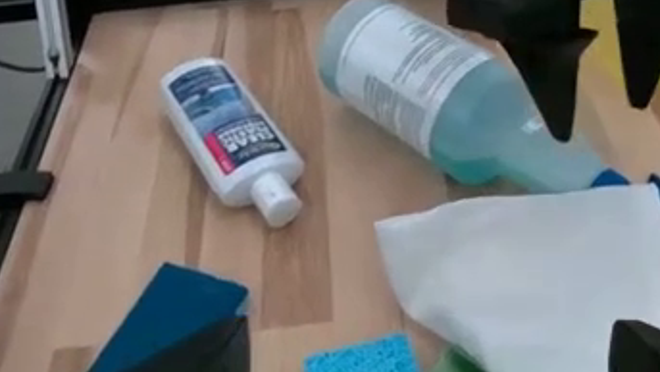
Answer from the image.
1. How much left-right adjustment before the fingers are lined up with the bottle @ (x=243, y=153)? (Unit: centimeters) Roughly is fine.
Left 10 centimeters
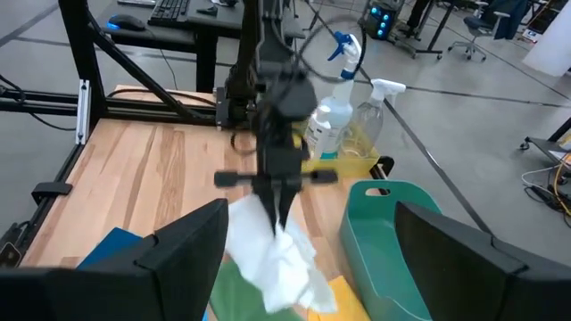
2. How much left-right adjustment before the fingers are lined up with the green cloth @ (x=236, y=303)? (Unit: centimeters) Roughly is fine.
Left 9 centimeters
